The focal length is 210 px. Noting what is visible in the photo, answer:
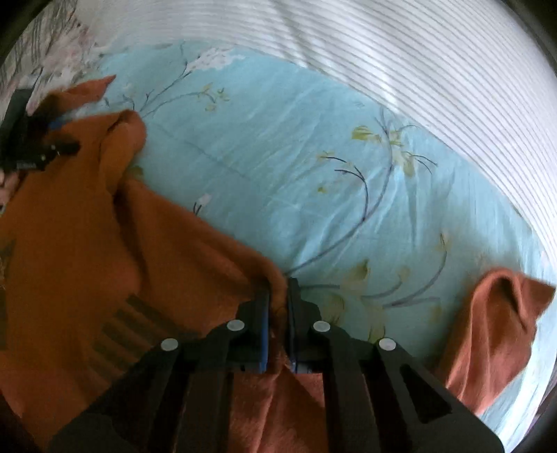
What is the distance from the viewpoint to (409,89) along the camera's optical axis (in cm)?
17.7

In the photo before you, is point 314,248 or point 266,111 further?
point 266,111

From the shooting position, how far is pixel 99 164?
0.426ft

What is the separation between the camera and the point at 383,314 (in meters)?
0.109

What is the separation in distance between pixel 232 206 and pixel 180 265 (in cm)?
5.5

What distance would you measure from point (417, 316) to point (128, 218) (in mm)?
207

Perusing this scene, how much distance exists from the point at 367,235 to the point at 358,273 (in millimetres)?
28

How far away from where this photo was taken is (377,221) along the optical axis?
13.9 cm

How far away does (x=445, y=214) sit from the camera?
0.144 meters

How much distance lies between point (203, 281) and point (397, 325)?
12.0cm

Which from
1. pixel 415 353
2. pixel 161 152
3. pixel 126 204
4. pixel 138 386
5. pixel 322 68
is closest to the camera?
pixel 138 386

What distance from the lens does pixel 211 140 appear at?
0.177 m

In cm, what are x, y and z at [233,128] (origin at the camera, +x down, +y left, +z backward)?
(-9.4, 4.0, -18.1)

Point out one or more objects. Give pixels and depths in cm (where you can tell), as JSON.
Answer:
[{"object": "striped white cover", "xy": [418, 70]}, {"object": "light blue floral sheet", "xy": [296, 157], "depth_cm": 16.4}]

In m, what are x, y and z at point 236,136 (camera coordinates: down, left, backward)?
(-0.084, 0.035, -0.177)

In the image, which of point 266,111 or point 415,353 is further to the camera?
point 266,111

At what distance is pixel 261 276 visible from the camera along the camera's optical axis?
0.114 metres

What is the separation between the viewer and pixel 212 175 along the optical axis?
0.160 m
